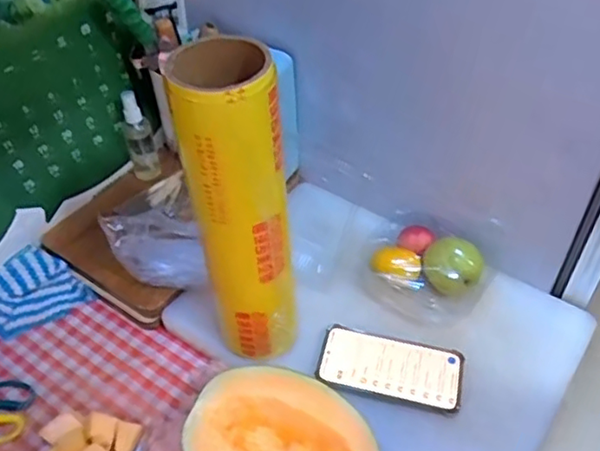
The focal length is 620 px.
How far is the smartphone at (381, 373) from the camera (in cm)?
69.7
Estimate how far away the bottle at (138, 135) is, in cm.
89.5
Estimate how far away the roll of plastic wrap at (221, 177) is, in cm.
60.7
